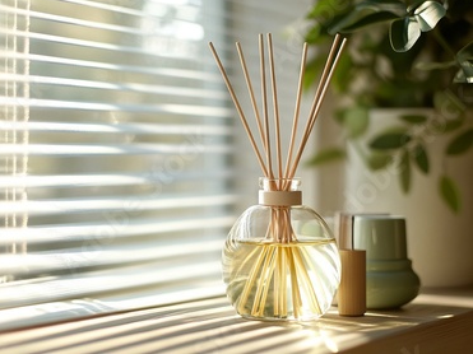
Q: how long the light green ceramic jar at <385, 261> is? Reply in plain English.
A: close to 7.8 centimeters
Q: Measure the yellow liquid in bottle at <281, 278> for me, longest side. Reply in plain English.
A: I'd say 8.9 centimeters.
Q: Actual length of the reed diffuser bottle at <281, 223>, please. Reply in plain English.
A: It measures roughly 22.1 centimeters.
